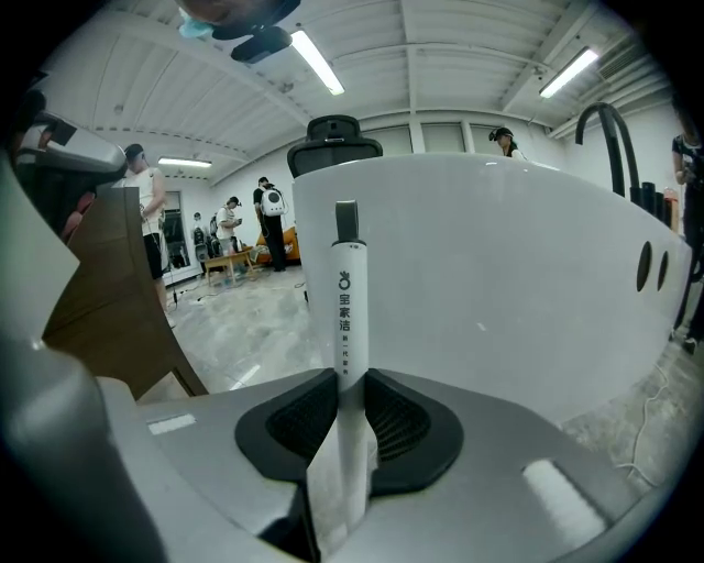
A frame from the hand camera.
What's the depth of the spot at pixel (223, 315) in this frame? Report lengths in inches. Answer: 45.0 inches
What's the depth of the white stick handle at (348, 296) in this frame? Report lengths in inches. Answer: 3.8 inches
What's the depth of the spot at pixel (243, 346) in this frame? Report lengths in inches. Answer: 29.5 inches
